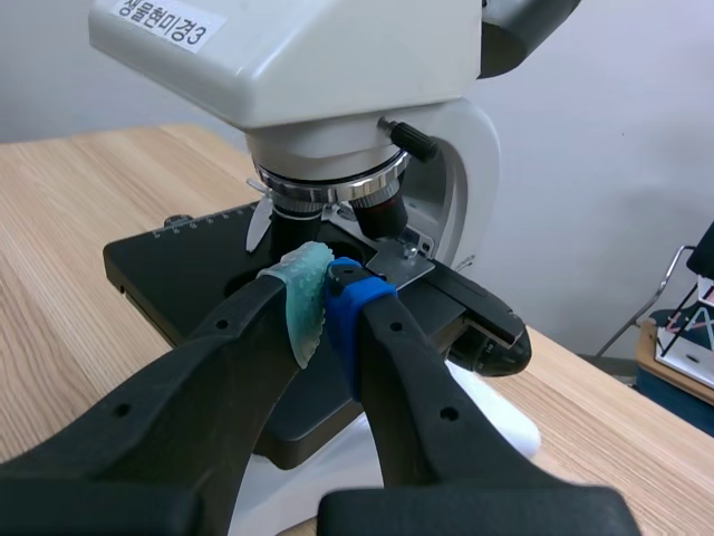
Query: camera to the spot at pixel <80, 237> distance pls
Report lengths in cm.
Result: 49.9 cm
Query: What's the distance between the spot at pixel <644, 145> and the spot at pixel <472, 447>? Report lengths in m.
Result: 1.262 m
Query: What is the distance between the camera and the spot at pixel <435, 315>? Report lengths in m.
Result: 0.208 m
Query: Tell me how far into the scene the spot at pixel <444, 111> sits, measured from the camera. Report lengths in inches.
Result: 7.3 in
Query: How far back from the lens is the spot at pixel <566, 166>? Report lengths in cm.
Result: 116.4 cm
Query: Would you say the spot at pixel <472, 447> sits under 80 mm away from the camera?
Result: yes
